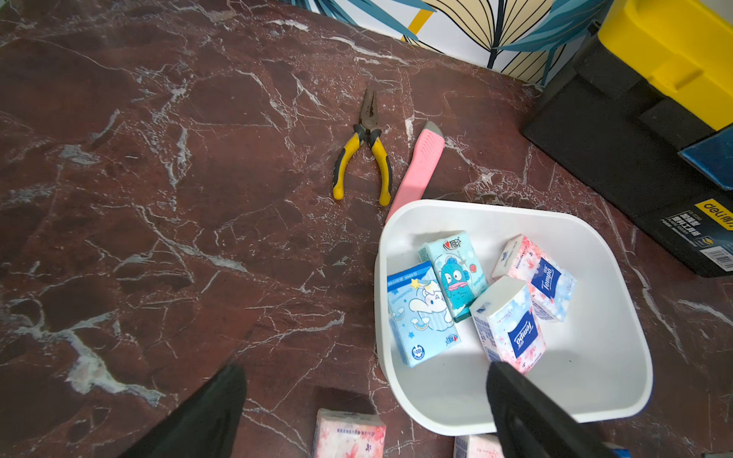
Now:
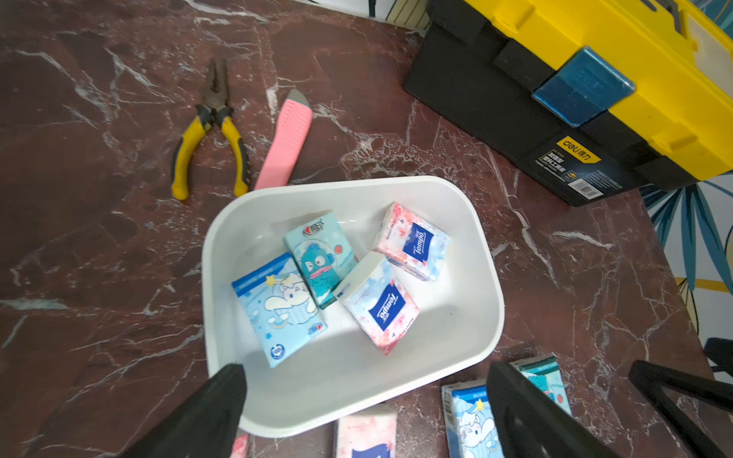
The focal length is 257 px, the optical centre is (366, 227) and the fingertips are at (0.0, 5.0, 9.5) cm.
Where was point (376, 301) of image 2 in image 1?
[515, 325]
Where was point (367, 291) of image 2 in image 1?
[510, 312]
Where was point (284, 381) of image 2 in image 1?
[425, 382]
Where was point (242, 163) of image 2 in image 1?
[388, 177]
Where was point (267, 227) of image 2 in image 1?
[405, 236]
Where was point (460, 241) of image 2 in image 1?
[588, 286]
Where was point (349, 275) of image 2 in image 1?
[484, 295]
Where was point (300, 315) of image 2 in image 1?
[439, 322]
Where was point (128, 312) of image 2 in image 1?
[289, 286]
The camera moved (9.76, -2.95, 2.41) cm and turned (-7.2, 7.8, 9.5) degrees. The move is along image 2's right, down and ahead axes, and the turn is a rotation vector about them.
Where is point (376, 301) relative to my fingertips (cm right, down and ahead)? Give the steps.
Same point in image 1: (515, 325)
Lens distortion: small
Corrected for the turn = (515, 325) rotated by (7.2, -7.8, -9.5) degrees = (478, 264)
Disparity in x = 478 − 376 = 102 px
Pixels from centre = 478 − 366 = 112 px
Depth = (focal length × move right − pixels from centre × move ahead) ÷ disparity = (257 × 9.76 − 112 × 2.41) ÷ 102 = (2508.32 − 269.92) ÷ 102 = 2238.4 ÷ 102 = 21.9 cm
Right of the camera ≈ 0.9 cm
Down from the camera ≈ 5.9 cm
Offset = (right, down, depth) − fingertips = (0.9, 5.9, 21.9) − (0.0, 5.0, 9.5) = (0.9, 0.9, 12.4) cm
Between the fingers? no
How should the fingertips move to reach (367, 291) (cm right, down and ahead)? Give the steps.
Same point in image 1: (510, 312)
Lens distortion: small
Corrected for the turn = (510, 312) rotated by (7.2, -7.8, -9.5) degrees = (472, 254)
Disparity in x = 472 − 367 = 105 px
Pixels from centre = 472 − 366 = 106 px
Depth = (focal length × move right − pixels from centre × move ahead) ÷ disparity = (257 × 9.76 − 106 × 2.41) ÷ 105 = (2508.32 − 255.46) ÷ 105 = 2252.86 ÷ 105 = 21.5 cm
Right of the camera ≈ 0.1 cm
Down from the camera ≈ 4.9 cm
Offset = (right, down, depth) − fingertips = (0.1, 4.9, 21.5) − (0.0, 5.0, 9.5) = (0.1, -0.1, 12.0) cm
Between the fingers? no
